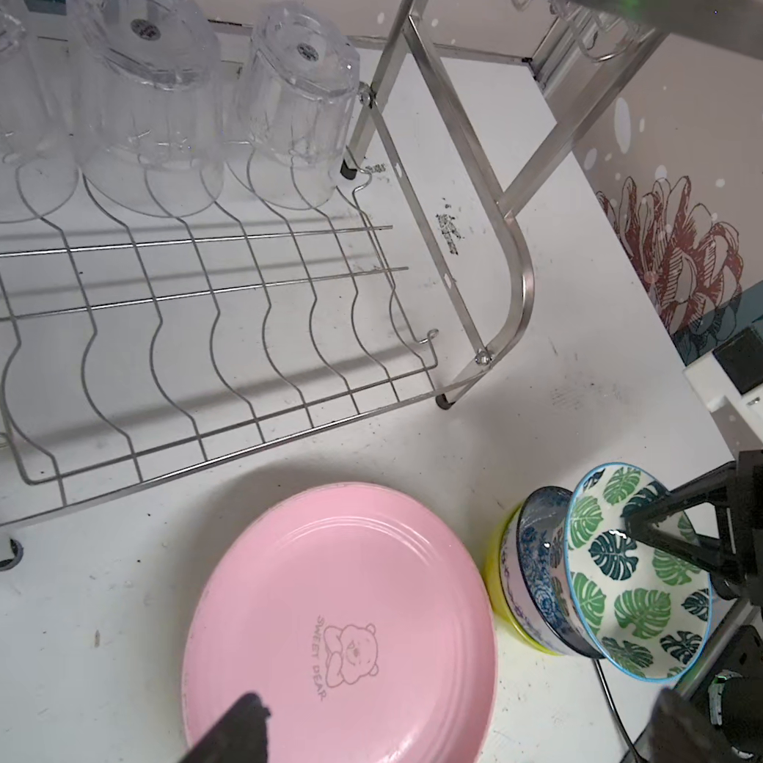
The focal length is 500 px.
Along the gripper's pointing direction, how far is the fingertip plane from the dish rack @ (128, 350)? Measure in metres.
0.257

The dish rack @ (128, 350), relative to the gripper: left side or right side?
left

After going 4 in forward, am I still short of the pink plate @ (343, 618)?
yes

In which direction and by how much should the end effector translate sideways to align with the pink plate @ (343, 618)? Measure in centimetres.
7.1 to the left

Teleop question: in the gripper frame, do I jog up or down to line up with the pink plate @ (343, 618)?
down

